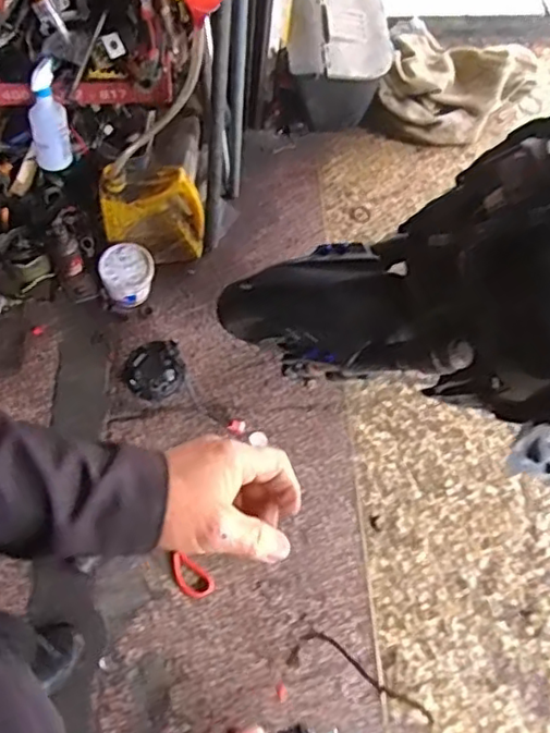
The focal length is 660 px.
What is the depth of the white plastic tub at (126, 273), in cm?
151.6
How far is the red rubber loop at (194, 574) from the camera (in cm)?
128.9
